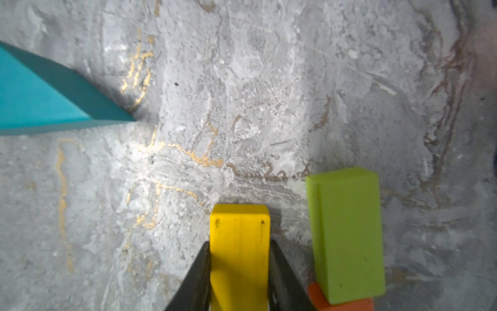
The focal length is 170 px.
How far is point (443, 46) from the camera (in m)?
0.09
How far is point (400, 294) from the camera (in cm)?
10.8
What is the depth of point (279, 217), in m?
0.10
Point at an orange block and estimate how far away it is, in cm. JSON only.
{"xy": [320, 299], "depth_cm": 9.4}
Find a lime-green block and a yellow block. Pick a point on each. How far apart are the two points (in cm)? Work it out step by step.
Lime-green block: at (344, 191), depth ≈ 8.2 cm
Yellow block: at (240, 225), depth ≈ 8.0 cm
Gap in the image plane ≈ 5.1 cm
Depth gap = 8.2 − 8.0 = 0.2 cm
Distance = √(gap in the image plane² + depth gap²) = √(5.1² + 0.2²) = 5.1 cm
